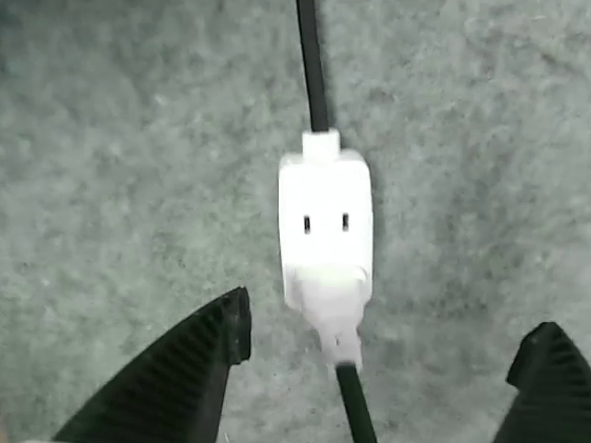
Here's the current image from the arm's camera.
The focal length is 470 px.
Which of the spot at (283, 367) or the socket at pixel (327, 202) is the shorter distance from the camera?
the socket at pixel (327, 202)
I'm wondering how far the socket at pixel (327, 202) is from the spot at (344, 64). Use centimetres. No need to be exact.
4 centimetres
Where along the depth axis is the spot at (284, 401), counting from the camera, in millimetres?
200 millimetres
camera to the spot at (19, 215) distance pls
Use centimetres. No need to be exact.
16 centimetres
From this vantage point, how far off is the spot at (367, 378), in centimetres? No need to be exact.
20 centimetres
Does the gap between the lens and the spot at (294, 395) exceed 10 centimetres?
yes
